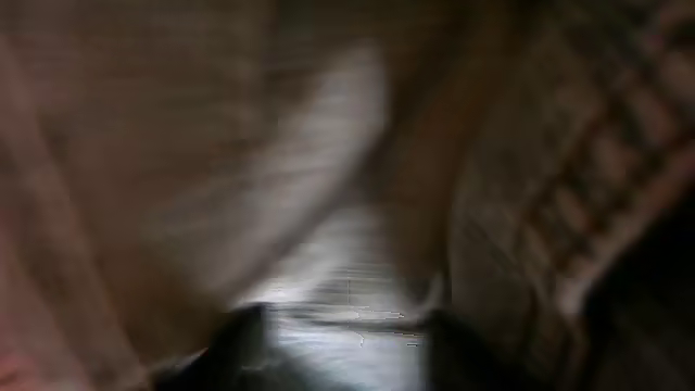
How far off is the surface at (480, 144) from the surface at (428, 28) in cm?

3.3 cm

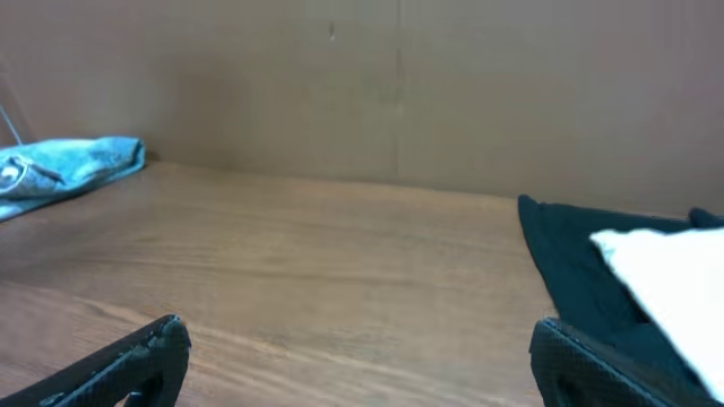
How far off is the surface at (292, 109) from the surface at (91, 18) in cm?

39.0 cm

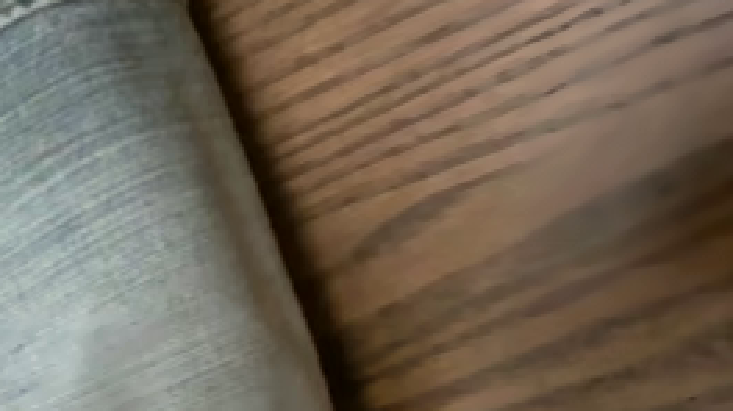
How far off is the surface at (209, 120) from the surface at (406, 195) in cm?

3.8 cm

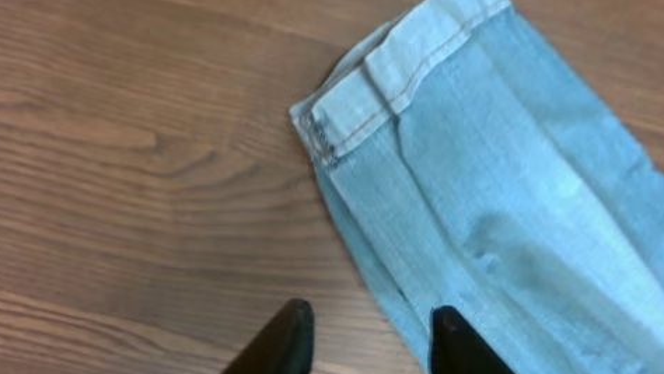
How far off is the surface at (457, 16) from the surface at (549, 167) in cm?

12.2 cm

